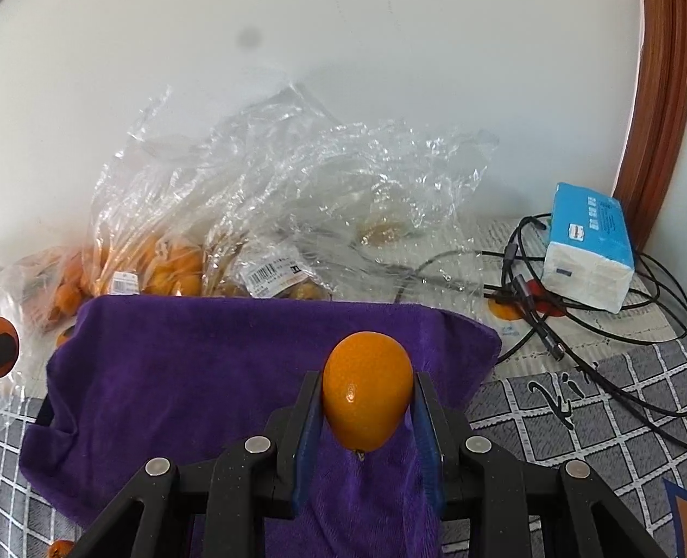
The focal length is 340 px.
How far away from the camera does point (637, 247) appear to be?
0.334m

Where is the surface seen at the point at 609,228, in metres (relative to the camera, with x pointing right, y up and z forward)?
(0.253, 0.053, 0.245)

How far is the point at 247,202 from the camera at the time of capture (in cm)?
31.3

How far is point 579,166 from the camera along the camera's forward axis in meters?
0.334

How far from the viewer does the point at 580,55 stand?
24.2cm

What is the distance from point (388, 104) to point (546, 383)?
0.957 feet

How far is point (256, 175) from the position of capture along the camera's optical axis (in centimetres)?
30.7

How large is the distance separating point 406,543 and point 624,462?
16.4 cm

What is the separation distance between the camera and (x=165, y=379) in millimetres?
245

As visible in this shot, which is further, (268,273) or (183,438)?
(268,273)

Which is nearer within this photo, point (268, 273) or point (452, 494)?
point (452, 494)

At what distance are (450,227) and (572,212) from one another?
13.0cm

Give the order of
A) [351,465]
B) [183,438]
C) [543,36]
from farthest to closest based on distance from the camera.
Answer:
[543,36] > [183,438] > [351,465]

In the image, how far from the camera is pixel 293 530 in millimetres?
156

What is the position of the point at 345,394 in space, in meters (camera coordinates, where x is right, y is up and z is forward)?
(0.000, -0.037, 0.102)

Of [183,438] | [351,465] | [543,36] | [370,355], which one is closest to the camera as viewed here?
[370,355]

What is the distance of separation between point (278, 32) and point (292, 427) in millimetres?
329

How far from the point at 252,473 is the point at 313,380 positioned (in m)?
0.045

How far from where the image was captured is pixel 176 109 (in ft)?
0.965

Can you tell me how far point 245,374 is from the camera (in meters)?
0.243

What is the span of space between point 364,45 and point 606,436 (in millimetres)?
391

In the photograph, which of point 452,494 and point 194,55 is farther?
point 194,55

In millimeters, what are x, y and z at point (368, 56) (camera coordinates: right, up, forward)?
(20, 216, 273)
